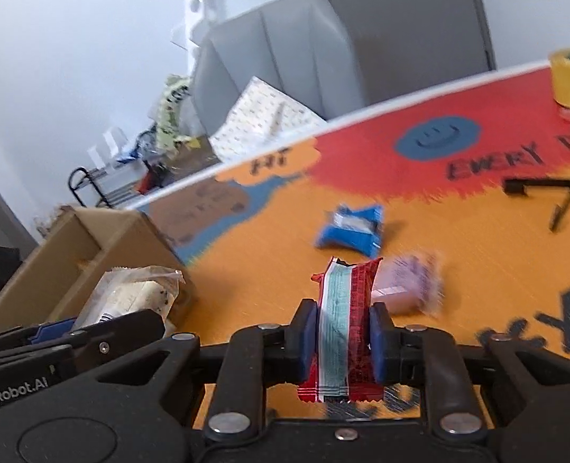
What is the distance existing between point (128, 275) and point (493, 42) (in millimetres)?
2011

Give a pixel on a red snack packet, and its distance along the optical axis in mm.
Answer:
(343, 322), 129 mm

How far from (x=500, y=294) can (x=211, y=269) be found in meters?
0.272

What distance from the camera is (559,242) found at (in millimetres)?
233

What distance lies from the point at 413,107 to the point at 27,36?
241.6cm

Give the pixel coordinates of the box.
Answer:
[87,253]

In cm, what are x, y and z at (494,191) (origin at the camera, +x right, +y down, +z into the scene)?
(17.7, -3.4, 30.2)

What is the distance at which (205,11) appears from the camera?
166.1 centimetres

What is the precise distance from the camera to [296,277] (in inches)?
13.16

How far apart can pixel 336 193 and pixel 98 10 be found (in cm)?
204.9

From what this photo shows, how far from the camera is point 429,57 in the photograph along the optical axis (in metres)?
1.760

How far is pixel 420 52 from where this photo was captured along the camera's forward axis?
175.2cm

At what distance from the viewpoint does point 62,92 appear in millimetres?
2032

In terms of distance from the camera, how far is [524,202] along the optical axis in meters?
0.276

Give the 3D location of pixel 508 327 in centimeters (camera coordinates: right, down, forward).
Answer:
(13.4, 6.1, 21.0)

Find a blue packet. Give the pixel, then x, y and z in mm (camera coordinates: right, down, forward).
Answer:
(351, 227), at (53, -4, 313)

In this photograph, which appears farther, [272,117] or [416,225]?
[272,117]

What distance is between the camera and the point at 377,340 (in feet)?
0.343

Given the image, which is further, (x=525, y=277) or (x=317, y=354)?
(x=525, y=277)

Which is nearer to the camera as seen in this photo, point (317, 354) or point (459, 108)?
point (317, 354)

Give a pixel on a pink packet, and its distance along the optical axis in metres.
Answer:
(410,285), 0.239 metres
